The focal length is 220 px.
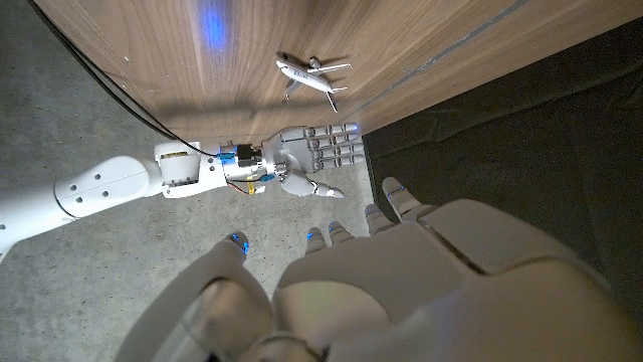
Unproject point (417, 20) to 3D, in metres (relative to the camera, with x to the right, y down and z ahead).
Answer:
(0.121, -0.184, 0.268)

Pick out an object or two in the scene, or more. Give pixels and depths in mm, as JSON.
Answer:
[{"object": "airplane", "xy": [309, 72], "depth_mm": 328}]

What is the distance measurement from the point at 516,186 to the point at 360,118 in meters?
0.42

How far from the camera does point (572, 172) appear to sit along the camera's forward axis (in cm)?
42.3

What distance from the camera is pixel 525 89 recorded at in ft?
1.54

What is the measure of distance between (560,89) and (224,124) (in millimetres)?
706

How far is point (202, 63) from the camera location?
0.29 m

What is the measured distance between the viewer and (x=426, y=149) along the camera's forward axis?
2.405 ft

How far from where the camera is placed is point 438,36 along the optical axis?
308 mm

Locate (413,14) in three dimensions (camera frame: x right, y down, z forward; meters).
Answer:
(0.111, -0.182, 0.256)

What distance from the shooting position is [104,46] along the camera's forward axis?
0.765ft

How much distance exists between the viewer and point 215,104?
42.4cm

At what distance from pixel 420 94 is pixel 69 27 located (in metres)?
0.59

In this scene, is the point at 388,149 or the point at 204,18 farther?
the point at 388,149

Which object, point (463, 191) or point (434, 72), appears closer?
point (434, 72)

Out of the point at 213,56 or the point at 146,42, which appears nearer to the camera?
the point at 146,42

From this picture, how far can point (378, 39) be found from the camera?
295mm

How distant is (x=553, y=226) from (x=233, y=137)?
812mm
